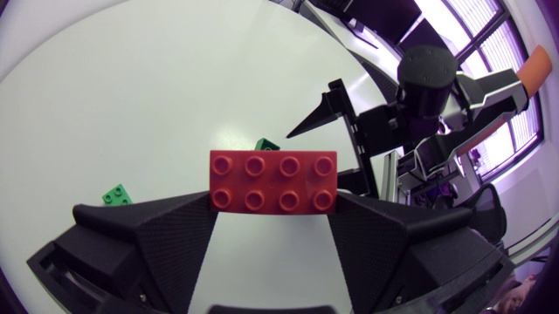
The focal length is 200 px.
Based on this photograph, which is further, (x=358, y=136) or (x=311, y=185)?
(x=358, y=136)

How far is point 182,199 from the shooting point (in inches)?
3.20

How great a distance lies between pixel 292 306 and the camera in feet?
0.664

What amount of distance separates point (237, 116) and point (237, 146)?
0.190ft

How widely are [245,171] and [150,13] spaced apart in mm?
533

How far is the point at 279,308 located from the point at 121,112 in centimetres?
35.3

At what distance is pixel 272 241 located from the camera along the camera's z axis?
0.245 meters

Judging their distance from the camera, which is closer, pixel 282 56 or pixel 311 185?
pixel 311 185

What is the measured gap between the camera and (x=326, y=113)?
0.779 feet

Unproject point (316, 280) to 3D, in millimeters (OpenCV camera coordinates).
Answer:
(69, 206, 237)

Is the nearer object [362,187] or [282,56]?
[362,187]

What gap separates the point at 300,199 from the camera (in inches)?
3.77

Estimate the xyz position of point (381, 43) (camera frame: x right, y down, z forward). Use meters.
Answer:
(1.061, -0.942, 1.507)

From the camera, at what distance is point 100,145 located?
196mm

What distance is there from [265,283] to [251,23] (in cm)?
63.2

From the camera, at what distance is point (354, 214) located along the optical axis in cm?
8.0

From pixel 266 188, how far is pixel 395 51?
6.853 feet

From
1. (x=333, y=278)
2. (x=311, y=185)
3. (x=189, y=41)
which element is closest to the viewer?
(x=311, y=185)

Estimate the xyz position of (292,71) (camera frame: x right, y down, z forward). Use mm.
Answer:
(55, -173, 469)

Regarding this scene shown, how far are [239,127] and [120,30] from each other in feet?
1.221

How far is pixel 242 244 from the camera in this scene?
0.226m

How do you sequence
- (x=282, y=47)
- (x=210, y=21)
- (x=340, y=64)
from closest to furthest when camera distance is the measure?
(x=210, y=21) → (x=282, y=47) → (x=340, y=64)

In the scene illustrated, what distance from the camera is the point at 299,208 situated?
0.313 ft
